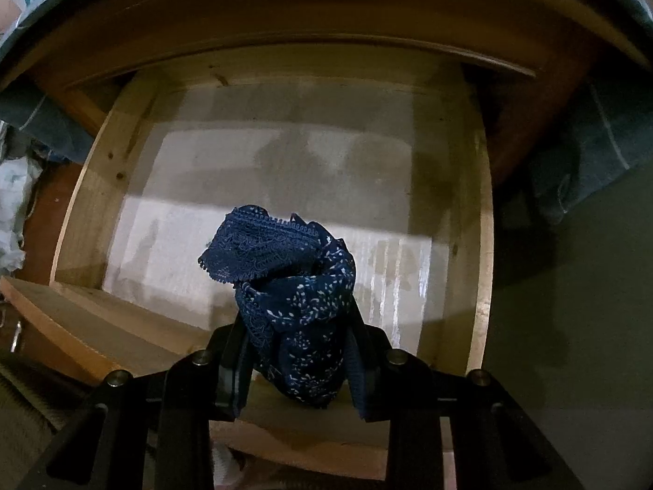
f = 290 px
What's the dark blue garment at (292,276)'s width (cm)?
Approximately 4.4 cm
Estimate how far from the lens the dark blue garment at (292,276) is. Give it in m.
Approximately 0.097 m
